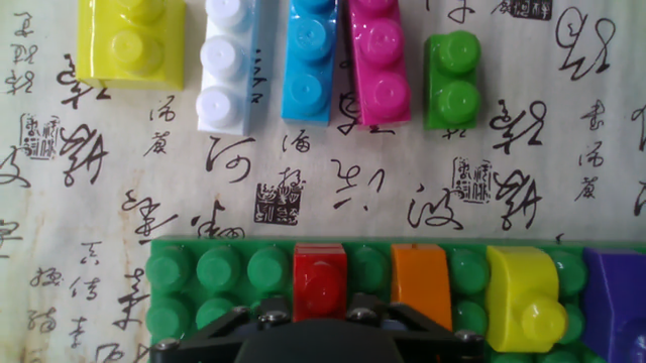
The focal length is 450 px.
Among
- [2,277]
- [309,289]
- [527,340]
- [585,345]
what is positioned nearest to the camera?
[309,289]

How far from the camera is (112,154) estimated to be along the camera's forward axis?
31.9cm

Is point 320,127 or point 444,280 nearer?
point 444,280

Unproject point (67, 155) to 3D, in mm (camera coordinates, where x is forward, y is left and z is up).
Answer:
(318, 179, 14)

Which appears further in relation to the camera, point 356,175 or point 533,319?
point 356,175

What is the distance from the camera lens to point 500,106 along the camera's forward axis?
324mm

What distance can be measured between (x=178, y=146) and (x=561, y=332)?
0.266m

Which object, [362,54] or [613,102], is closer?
[362,54]

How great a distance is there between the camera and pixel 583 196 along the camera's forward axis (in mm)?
326

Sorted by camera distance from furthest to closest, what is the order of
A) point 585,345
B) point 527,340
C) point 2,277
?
1. point 2,277
2. point 585,345
3. point 527,340

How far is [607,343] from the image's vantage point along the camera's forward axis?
273 mm

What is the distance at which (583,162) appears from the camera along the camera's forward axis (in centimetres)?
32.7

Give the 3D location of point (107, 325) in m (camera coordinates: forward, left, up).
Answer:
(0.321, 0.153, -0.104)

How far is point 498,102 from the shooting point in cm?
32.4

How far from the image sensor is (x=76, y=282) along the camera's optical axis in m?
0.320

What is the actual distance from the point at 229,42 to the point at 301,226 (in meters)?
0.132

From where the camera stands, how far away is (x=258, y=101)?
321 mm

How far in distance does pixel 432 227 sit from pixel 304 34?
0.159 metres

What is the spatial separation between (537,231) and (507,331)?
0.089 metres

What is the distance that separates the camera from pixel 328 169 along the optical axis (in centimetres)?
32.2

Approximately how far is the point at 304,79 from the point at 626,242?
257 mm

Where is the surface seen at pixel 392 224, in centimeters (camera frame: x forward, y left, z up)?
(32.3, -4.7, -3.4)

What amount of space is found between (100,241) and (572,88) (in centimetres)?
35.0
